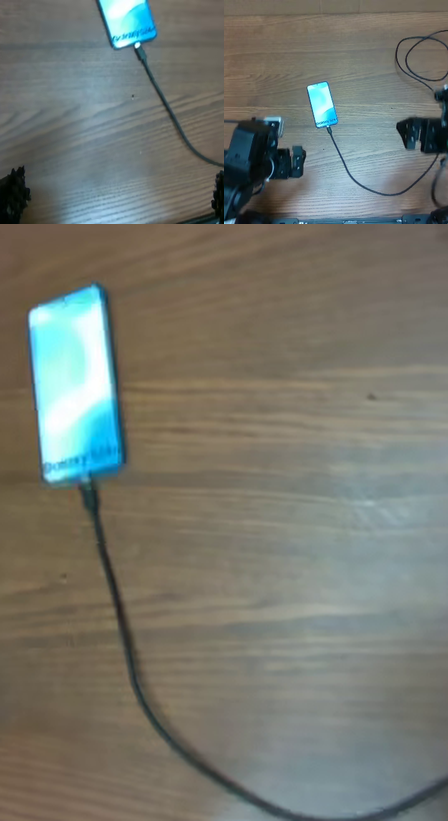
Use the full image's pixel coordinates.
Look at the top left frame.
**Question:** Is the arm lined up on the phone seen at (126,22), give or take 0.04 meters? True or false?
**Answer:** false

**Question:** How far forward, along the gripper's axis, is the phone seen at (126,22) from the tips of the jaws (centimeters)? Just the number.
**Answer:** 26.0

